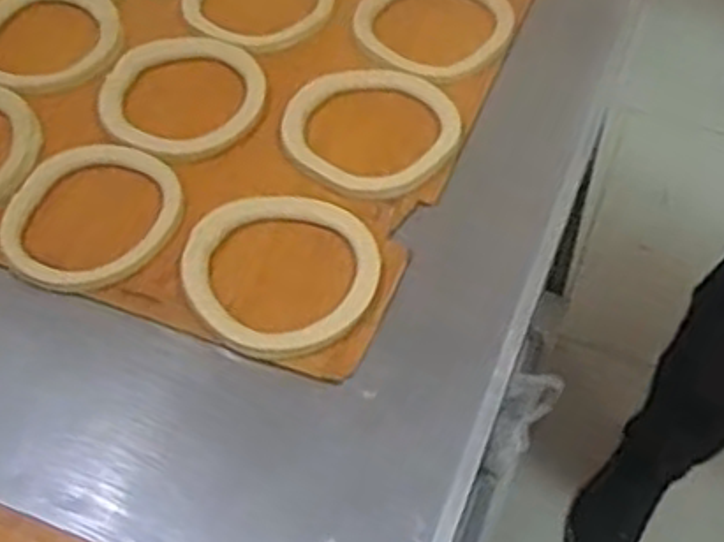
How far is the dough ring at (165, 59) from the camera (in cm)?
98.0
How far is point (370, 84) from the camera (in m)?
0.916
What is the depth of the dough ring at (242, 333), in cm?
83.5
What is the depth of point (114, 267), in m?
0.876
